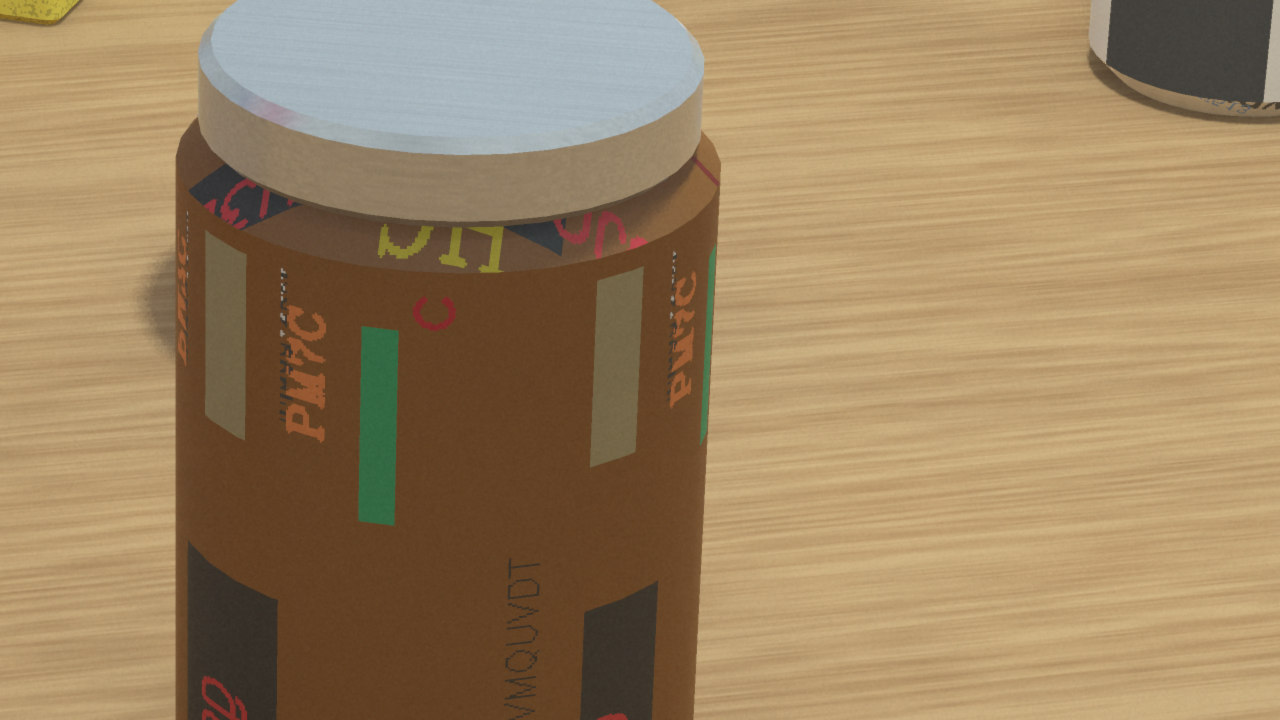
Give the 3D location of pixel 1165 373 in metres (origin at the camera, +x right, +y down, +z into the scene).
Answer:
(0.106, 0.003, 1.032)

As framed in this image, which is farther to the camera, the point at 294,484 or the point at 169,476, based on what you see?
the point at 169,476

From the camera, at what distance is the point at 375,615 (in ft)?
2.629

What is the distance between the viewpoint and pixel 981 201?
3.628 ft

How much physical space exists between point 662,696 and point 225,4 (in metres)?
0.399

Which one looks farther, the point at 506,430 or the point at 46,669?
the point at 46,669

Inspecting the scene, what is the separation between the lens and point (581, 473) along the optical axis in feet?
2.614

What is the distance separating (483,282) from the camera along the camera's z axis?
77.6 cm

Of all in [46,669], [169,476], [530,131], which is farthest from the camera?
[169,476]

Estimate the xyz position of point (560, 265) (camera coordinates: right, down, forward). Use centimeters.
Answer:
(-1.2, -1.4, 77.9)

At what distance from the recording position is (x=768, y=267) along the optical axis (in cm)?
107.0

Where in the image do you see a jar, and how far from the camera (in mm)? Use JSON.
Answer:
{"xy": [443, 362], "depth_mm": 781}

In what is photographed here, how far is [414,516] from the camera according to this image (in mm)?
793

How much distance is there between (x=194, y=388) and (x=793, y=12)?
0.414 metres

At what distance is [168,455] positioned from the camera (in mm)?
981

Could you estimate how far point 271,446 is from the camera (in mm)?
797

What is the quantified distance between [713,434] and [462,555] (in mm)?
207
